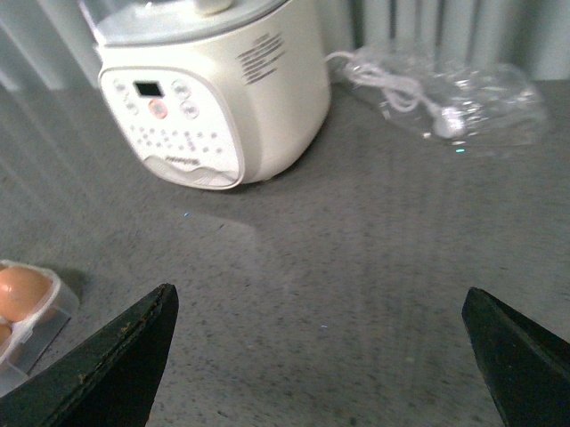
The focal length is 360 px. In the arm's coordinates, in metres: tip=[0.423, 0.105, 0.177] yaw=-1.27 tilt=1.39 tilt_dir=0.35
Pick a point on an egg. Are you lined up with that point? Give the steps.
Egg: at (24, 286)
Where the gripper would land if lowered vertically: below the image
Error right in the image ≈ -0.251 m
Error up in the image ≈ 0.119 m
Image right, in the arm's axes = (cos(yaw), sin(yaw)) = (cos(-1.27), sin(-1.27)) = (0.296, -0.955)
Image up, in the arm's axes = (-sin(yaw), cos(yaw)) = (0.955, 0.296)
Move = error right * image right + error up * image up = -0.251 * (0.296, -0.955) + 0.119 * (0.955, 0.296) = (0.039, 0.275) m
Goal = tip + move = (0.423, 0.105) + (0.039, 0.275) = (0.462, 0.380) m
Distance to move = sqrt(0.039^2 + 0.275^2) = 0.278 m
Lined up (within 0.02 m)? 0.278 >= 0.02, so no
